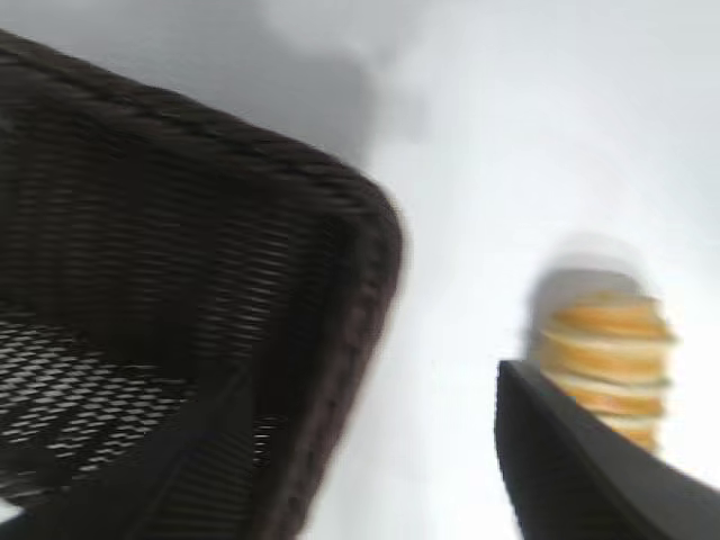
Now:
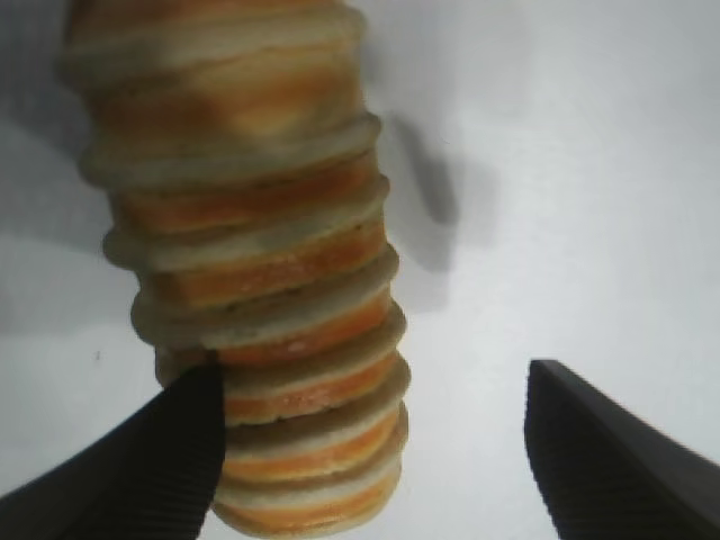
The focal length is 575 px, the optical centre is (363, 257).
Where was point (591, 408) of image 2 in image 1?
on the gripper
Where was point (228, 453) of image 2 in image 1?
moved
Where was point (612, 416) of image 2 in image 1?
on the gripper
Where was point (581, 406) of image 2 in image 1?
on the gripper
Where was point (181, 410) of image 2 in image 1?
on the gripper
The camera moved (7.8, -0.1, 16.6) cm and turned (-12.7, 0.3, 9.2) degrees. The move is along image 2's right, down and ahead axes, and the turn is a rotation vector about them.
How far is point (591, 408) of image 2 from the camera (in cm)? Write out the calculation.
Match in image 1: it moves with the camera, so can't triangulate
Depth by eye ≈ 9.6 cm
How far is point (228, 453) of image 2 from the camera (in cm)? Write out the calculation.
Match in image 1: it moved, so can't triangulate
Depth by eye ≈ 12.1 cm
